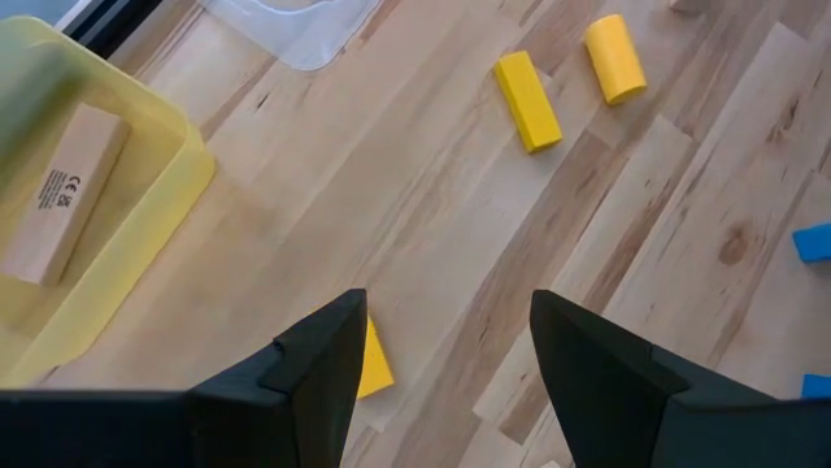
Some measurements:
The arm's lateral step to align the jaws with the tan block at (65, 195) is 24.1 cm left.
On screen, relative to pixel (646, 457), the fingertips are higher.
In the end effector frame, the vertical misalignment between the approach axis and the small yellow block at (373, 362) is 11.9 cm down.
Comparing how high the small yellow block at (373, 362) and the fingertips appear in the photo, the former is lower.
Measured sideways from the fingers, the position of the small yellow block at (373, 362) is 4.1 cm left.
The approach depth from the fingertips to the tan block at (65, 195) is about 16.7 cm.
